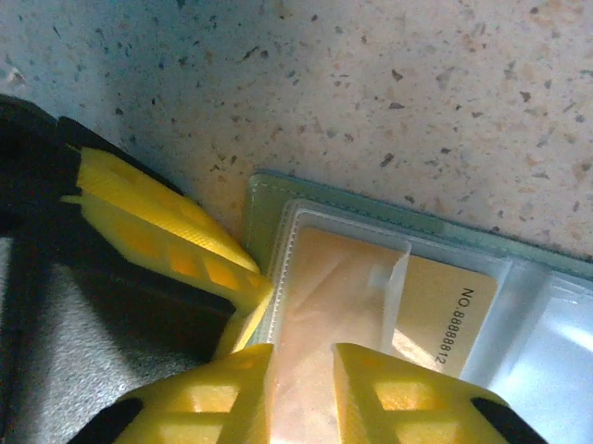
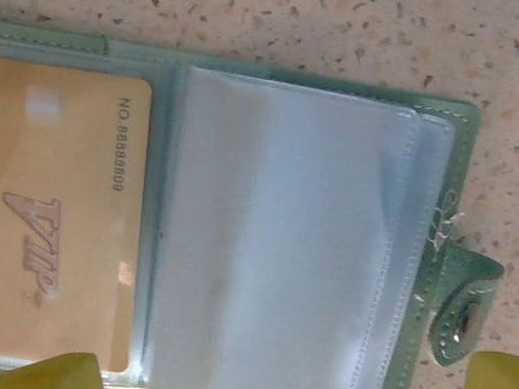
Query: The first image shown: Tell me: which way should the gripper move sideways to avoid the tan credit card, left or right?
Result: left
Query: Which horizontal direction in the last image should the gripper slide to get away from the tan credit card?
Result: right
